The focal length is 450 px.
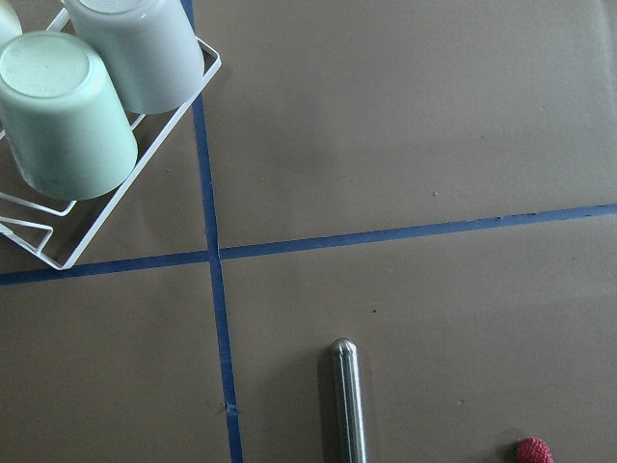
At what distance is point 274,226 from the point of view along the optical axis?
396 mm

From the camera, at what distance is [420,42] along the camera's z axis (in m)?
0.42

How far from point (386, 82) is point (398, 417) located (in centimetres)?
30.3

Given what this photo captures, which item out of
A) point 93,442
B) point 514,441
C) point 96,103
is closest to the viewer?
point 96,103

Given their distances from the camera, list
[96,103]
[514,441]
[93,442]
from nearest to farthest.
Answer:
[96,103] → [93,442] → [514,441]

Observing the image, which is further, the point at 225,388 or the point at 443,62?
the point at 443,62

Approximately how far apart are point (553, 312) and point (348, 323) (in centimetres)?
19.5

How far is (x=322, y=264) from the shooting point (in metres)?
0.40

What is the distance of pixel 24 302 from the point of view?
14.66 inches

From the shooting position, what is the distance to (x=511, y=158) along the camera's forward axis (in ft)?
1.38

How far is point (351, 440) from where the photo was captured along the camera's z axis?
1.243 feet

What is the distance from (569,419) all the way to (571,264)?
14.4 cm

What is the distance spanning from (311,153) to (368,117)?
63 millimetres

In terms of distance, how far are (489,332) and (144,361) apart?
0.31m

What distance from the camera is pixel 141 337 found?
38.1 cm

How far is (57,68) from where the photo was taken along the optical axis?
0.782 feet

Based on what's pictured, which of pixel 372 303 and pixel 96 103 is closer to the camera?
pixel 96 103

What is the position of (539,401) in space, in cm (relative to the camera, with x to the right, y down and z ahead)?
(21.3, 15.5, 41.3)

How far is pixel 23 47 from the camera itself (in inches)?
9.36

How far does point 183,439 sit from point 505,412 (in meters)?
0.29

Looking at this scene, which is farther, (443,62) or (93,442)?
(443,62)

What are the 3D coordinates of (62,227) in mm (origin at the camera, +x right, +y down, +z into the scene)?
(-207, -6, 377)

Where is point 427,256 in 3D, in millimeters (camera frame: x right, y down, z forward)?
(108, 20, 409)
